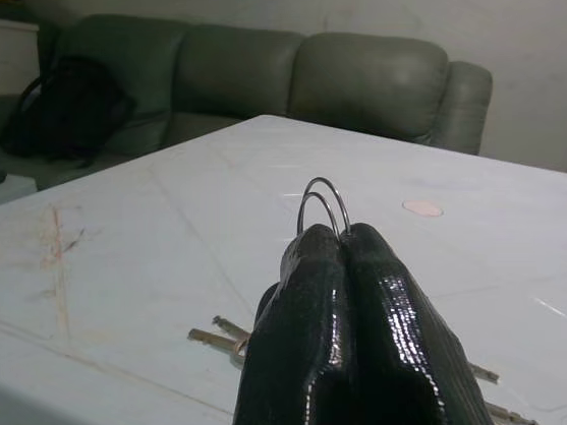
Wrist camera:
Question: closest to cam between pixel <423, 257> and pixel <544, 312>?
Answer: I'd say pixel <544, 312>.

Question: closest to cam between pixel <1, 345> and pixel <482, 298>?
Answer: I'd say pixel <1, 345>.

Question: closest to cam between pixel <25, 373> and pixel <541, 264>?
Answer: I'd say pixel <25, 373>.

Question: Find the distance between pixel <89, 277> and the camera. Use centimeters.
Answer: Around 30.3 cm.

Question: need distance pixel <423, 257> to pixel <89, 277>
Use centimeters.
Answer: Around 28.0 cm.

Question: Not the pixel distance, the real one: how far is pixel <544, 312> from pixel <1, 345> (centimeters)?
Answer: Roughly 36.8 cm.

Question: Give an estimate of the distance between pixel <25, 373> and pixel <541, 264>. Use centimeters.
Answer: Best guess: 41.8 cm.

